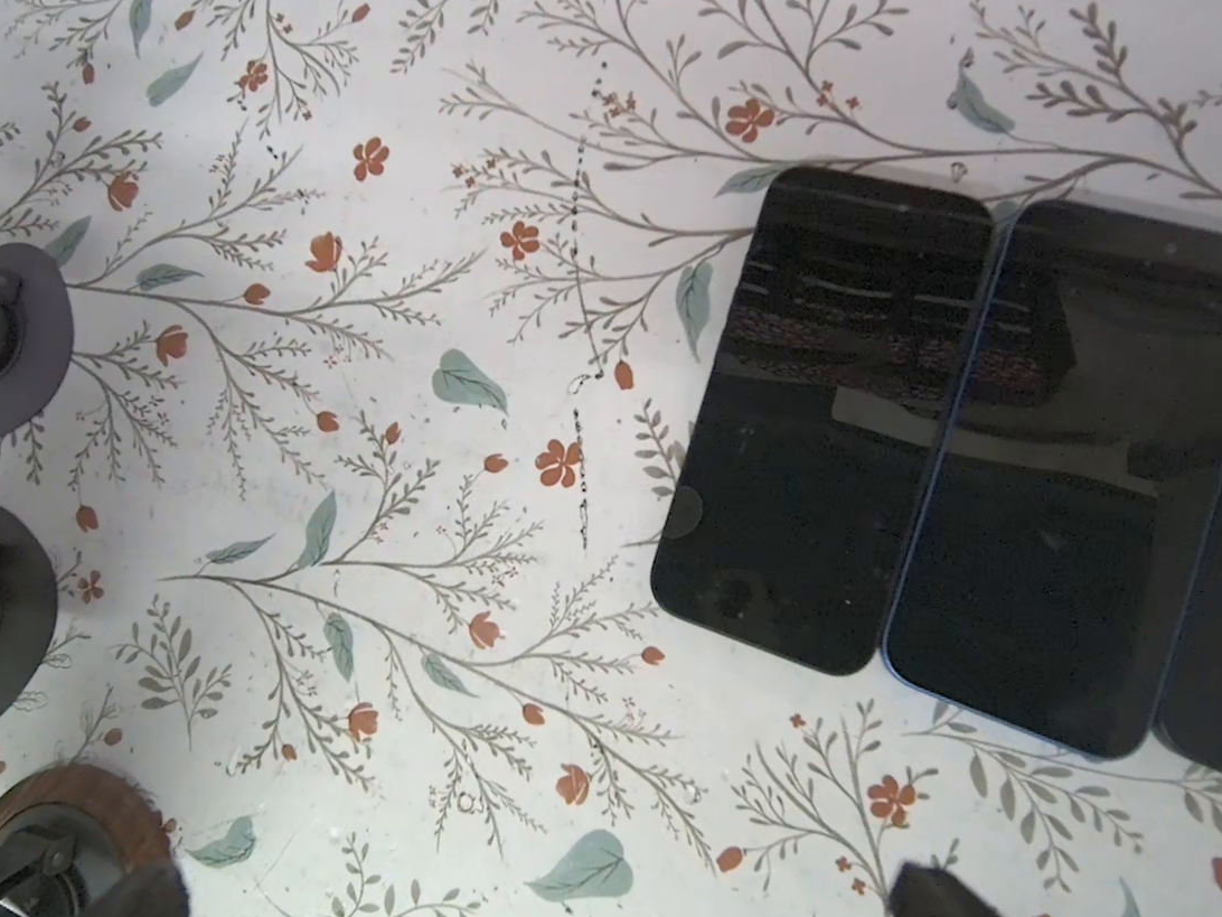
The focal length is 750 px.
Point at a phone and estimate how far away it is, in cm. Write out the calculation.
Location: (859, 284)
Endpoints: (755, 645), (892, 182)
Size in the image = √((892 - 755)² + (645 - 182)²) = 483 px
Actual size ≈ 14.8 cm
Distance = focal length · actual size / size in the image = 750 · 14.8 / 483 = 23.0 cm
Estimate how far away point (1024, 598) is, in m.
0.22
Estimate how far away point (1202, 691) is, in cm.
20.8
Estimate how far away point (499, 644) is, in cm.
26.3
